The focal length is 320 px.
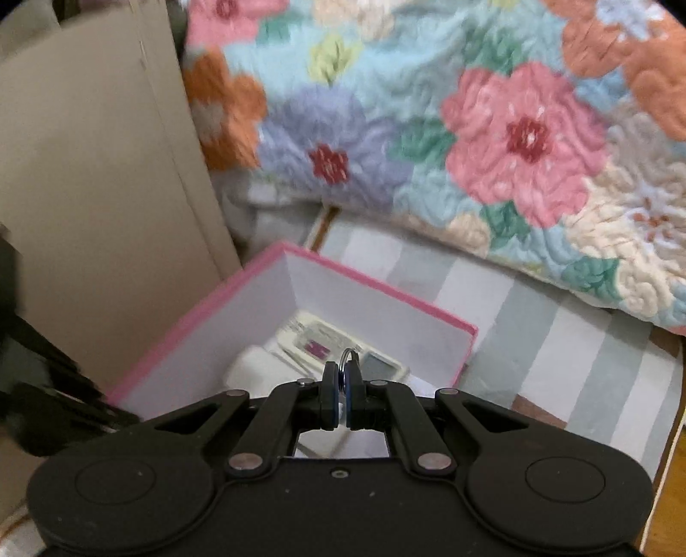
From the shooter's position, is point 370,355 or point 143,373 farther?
point 370,355

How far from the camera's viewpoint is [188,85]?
0.282 m

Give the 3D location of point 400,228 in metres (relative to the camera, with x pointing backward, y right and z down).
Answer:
(-0.371, 0.069, -0.082)

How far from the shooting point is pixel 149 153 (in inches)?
9.38

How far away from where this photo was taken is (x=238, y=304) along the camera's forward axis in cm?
29.4

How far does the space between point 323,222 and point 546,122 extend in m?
0.294

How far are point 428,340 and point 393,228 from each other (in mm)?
162

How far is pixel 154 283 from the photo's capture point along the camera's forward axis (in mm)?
304

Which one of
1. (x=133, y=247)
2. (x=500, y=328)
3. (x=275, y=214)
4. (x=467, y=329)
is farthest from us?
(x=275, y=214)

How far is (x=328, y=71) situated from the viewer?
241 millimetres

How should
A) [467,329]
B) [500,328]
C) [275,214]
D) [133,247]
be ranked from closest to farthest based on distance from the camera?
[467,329], [133,247], [500,328], [275,214]

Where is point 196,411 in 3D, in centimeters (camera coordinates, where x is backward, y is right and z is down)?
(-7.6, -4.0, 3.1)

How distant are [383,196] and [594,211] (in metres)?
0.202

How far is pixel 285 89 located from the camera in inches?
10.00

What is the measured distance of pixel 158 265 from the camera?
300 millimetres

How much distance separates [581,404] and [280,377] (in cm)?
31.9

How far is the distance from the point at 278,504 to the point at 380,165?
28.1 centimetres

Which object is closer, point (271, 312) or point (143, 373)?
point (143, 373)

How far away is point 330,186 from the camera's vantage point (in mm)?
318

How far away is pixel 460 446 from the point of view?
6.8 cm

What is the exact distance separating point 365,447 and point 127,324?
279mm

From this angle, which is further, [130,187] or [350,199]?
[350,199]

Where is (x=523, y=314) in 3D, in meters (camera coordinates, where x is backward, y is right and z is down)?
(-0.314, 0.201, 0.019)
